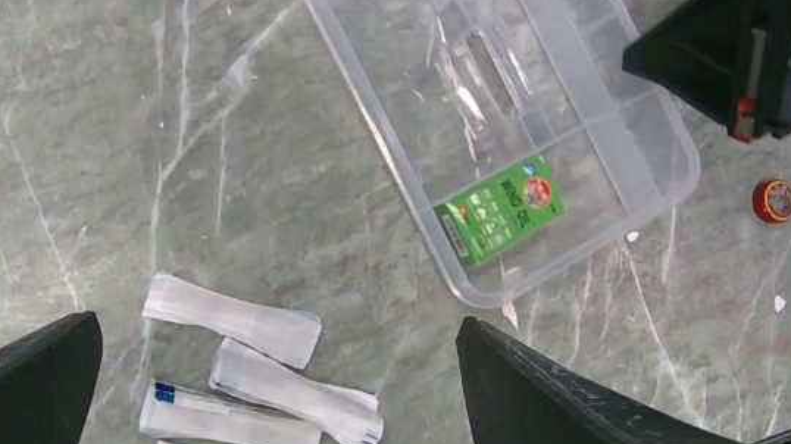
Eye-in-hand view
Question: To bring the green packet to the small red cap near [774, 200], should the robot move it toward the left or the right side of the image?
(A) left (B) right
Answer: B

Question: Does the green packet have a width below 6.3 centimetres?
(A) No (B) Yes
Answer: B

